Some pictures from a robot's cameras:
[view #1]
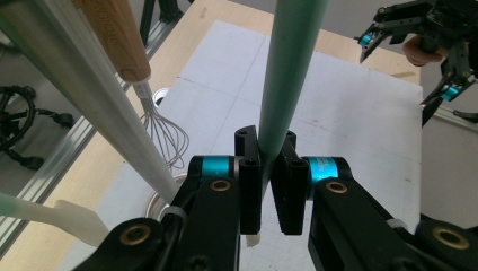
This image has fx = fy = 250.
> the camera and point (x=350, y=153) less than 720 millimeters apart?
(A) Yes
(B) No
A
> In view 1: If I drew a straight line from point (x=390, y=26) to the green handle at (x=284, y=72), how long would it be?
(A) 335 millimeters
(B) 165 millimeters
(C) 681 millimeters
A
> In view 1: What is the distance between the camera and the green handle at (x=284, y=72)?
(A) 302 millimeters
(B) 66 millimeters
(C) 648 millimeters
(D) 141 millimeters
B
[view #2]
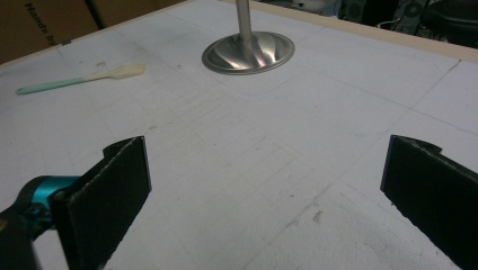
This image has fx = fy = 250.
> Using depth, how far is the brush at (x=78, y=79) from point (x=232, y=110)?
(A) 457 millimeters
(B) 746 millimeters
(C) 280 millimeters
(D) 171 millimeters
C
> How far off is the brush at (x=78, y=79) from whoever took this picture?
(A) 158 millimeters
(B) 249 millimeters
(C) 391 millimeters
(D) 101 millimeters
C
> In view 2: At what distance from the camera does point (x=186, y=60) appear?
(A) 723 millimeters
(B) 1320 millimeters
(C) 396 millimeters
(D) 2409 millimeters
C
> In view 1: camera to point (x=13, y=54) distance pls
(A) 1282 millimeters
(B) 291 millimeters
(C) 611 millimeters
A
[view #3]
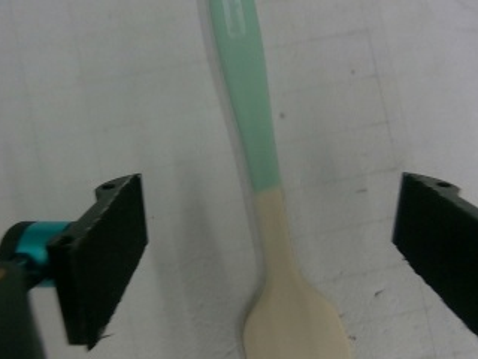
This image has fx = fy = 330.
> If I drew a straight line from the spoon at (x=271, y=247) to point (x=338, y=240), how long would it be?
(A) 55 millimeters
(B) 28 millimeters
B
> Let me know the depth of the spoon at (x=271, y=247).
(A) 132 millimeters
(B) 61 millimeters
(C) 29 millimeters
A
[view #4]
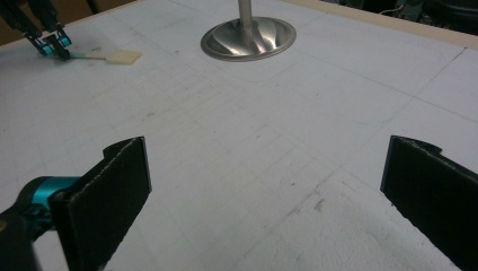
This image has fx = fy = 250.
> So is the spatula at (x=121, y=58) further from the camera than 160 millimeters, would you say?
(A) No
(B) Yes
B
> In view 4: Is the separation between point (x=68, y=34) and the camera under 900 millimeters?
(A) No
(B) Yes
B
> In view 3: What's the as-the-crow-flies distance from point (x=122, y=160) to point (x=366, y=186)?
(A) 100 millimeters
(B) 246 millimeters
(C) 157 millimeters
A
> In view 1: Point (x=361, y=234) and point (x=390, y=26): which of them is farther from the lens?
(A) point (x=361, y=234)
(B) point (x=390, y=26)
B
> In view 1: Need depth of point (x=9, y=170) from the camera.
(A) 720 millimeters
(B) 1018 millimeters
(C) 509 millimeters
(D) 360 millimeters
B
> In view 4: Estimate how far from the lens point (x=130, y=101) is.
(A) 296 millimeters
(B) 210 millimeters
A
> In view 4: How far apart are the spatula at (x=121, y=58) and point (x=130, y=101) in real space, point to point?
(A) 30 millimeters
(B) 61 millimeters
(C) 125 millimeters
C
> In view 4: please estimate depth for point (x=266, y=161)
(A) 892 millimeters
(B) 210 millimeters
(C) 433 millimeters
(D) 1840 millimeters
B
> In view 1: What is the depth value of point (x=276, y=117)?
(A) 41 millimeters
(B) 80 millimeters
B
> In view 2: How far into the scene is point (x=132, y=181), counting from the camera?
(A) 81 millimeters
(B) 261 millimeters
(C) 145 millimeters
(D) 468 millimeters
A
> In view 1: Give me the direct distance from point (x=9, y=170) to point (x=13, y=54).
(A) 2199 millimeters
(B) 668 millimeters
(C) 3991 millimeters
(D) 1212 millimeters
B
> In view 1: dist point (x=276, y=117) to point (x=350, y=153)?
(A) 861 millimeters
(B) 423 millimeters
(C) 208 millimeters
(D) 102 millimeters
B
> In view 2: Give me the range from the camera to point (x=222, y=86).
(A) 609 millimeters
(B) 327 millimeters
B
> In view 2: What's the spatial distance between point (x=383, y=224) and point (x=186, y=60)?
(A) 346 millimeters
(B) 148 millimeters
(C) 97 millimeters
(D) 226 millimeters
A
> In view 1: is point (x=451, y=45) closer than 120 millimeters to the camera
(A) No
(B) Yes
A
